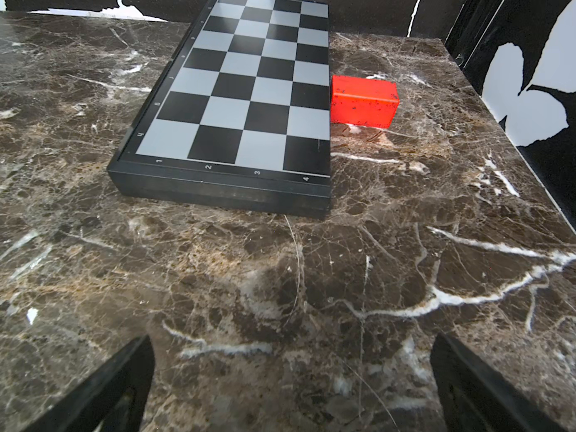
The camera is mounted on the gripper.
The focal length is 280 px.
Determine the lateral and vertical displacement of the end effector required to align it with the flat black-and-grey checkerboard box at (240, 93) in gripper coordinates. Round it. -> To line the gripper up with the flat black-and-grey checkerboard box at (240, 93) in its own frame, it should move 4 cm left and 5 cm up.
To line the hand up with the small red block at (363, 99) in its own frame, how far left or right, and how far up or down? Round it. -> To line the gripper up with the small red block at (363, 99) in its own frame, it should move 6 cm right and 4 cm up.
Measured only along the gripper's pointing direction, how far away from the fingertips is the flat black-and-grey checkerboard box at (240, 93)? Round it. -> Approx. 17 cm.
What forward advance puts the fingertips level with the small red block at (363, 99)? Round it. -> Roughly 19 cm ahead of the tips.
